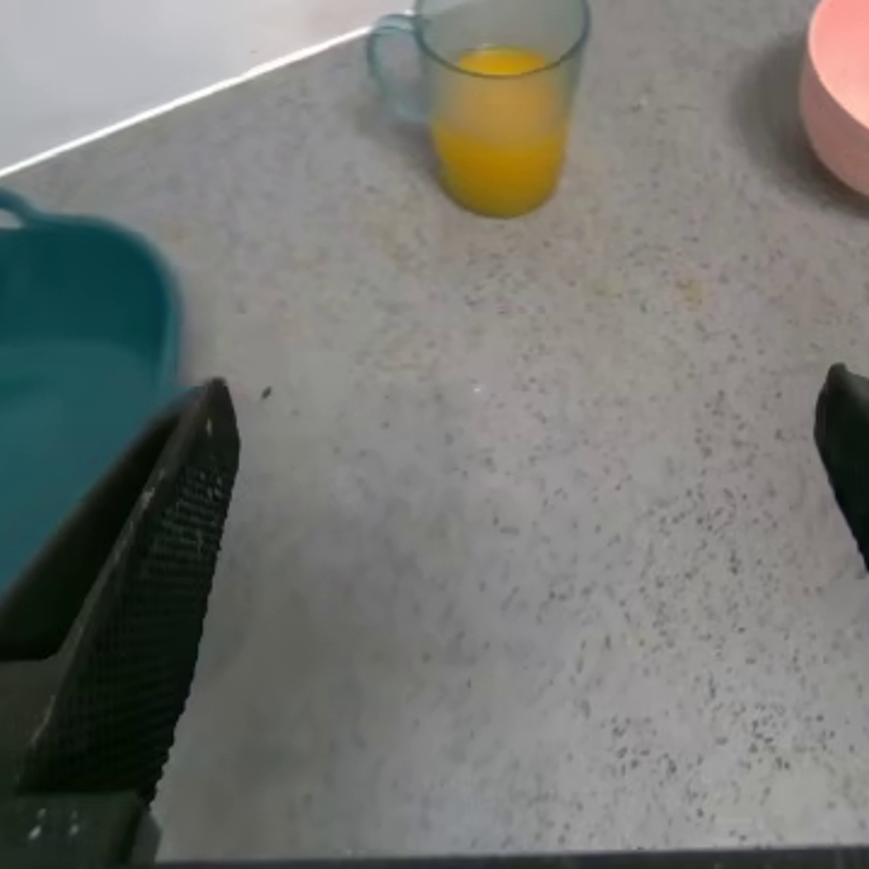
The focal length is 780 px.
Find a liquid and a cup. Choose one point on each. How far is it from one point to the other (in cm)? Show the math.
Liquid: at (500, 107), depth ≈ 37.2 cm
Cup: at (500, 47), depth ≈ 40.6 cm
Gap across the image ≈ 4.6 cm
Depth gap = 40.6 − 37.2 = 3.4 cm
Straight-line distance = √(gap across the image² + depth gap²) = √(4.6² + 3.4²) = 5.7 cm
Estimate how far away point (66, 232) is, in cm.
36.8
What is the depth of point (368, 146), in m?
0.48
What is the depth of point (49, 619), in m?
0.08
